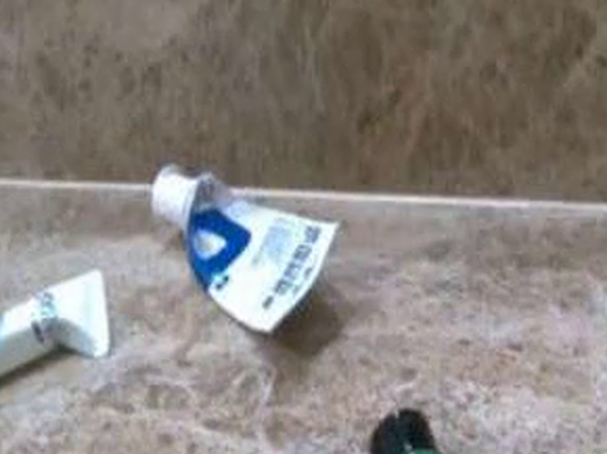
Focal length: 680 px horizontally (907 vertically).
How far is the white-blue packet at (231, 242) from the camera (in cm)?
35.0
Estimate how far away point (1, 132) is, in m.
0.476
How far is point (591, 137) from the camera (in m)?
0.349
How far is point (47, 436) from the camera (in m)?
0.301
